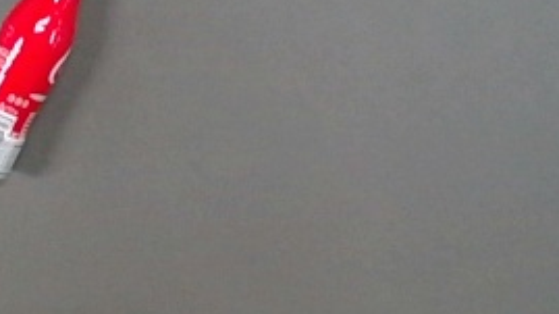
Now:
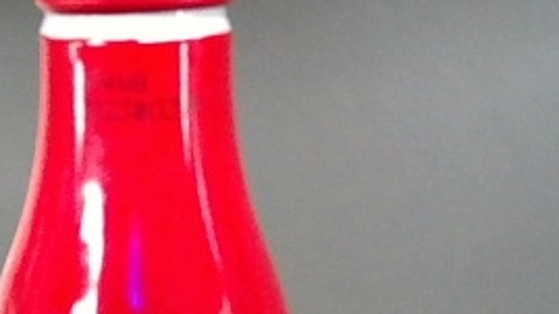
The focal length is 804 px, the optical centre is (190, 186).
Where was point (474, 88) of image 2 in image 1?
out of view
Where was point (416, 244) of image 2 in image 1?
out of view
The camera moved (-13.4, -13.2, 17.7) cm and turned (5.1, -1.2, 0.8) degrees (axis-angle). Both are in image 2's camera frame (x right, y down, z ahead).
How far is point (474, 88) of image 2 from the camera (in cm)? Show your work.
Same point in image 1: out of view, so can't triangulate
Estimated depth ≈ 43.1 cm
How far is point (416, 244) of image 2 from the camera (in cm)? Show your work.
Same point in image 1: out of view, so can't triangulate
Estimated depth ≈ 43.9 cm
